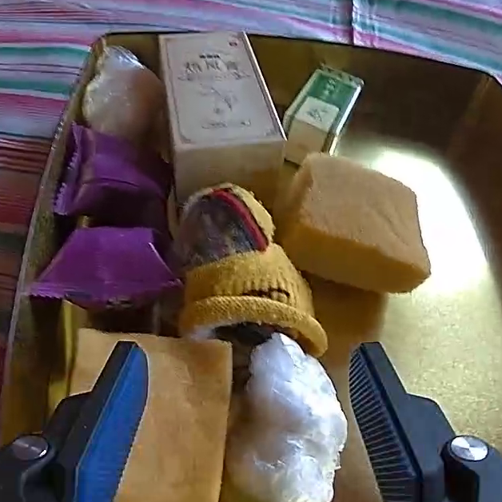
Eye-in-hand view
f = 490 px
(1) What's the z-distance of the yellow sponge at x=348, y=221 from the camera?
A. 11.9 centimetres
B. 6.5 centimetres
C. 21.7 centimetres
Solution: C.
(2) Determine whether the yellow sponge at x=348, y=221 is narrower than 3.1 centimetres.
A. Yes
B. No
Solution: B.
